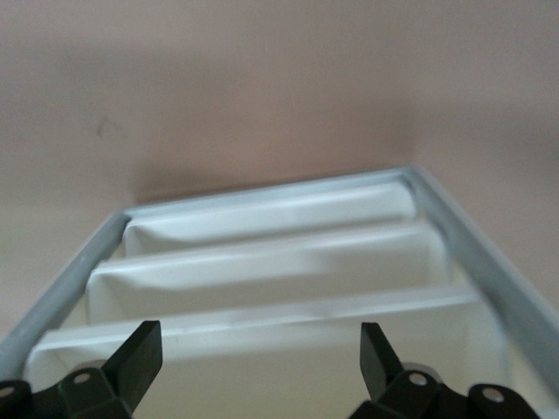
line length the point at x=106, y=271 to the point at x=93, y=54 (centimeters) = 16.9
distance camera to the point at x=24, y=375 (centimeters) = 18.8
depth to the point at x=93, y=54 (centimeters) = 26.1
